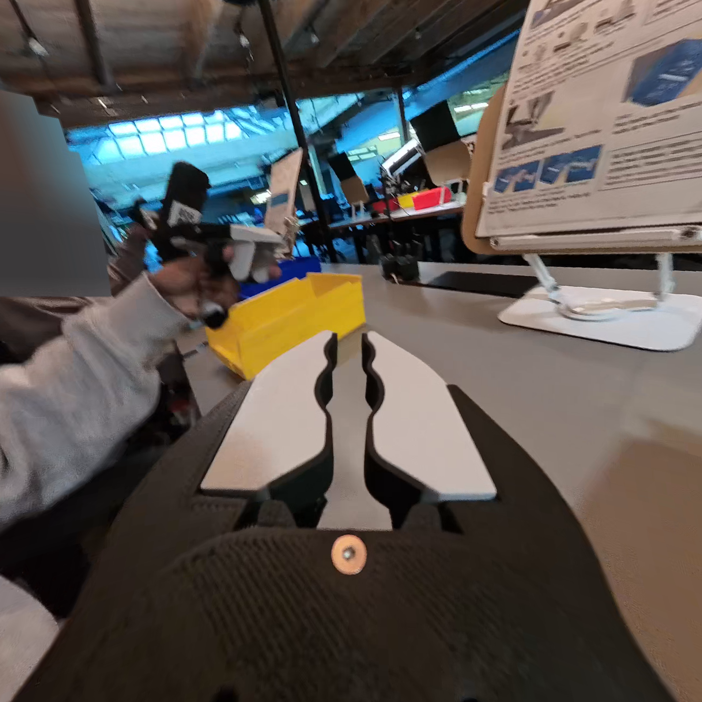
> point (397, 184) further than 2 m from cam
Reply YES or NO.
YES
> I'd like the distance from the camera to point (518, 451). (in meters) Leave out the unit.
0.074
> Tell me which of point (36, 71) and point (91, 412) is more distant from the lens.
point (36, 71)
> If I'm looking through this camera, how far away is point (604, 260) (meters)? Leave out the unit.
1.850
